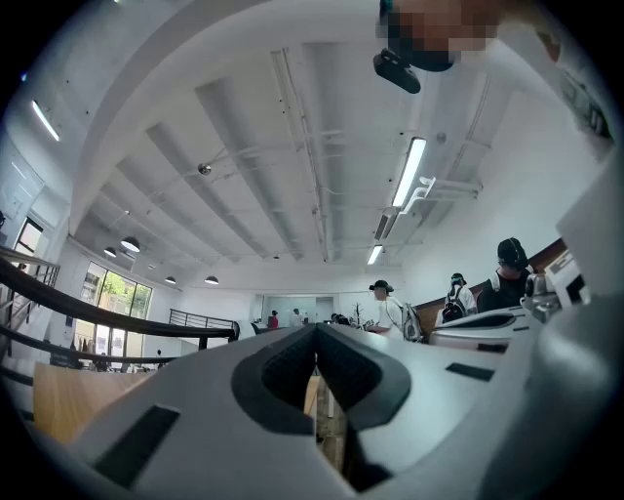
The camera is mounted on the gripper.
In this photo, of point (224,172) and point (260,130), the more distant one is point (224,172).
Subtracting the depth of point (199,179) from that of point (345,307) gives 2.20 m.
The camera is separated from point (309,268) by 5.68 m.
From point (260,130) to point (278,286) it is 4.94 m.
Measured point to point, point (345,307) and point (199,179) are 5.60 m apart.
